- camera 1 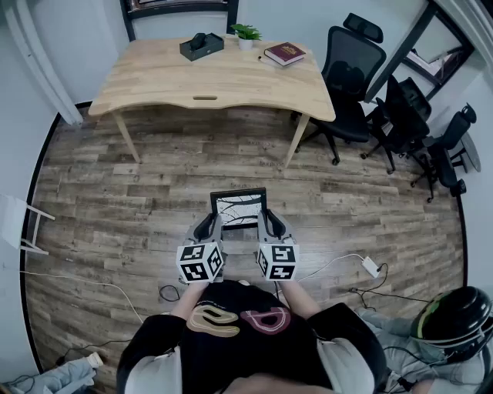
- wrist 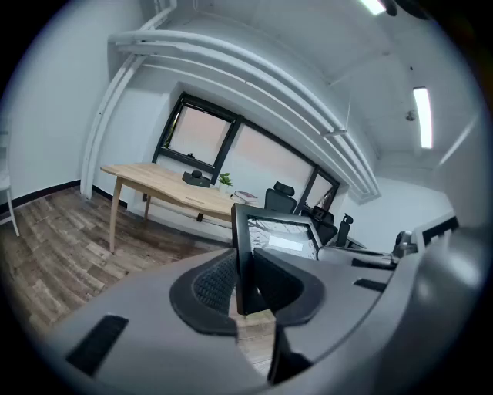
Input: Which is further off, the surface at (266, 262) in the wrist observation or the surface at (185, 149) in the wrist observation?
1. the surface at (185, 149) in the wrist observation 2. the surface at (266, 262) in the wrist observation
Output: 1. the surface at (185, 149) in the wrist observation
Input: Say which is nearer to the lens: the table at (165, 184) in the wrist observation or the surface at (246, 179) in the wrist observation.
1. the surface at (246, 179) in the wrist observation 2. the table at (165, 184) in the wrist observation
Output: 2. the table at (165, 184) in the wrist observation
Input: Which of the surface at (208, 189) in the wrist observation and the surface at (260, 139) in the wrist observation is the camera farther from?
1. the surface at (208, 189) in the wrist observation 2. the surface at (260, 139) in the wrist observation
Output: 2. the surface at (260, 139) in the wrist observation
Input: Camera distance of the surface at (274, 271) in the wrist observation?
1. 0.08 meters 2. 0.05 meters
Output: 1. 0.08 meters
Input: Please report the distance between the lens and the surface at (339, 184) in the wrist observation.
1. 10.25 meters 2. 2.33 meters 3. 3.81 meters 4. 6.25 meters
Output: 2. 2.33 meters
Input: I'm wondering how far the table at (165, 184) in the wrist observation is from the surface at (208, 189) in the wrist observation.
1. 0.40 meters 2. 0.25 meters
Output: 1. 0.40 meters
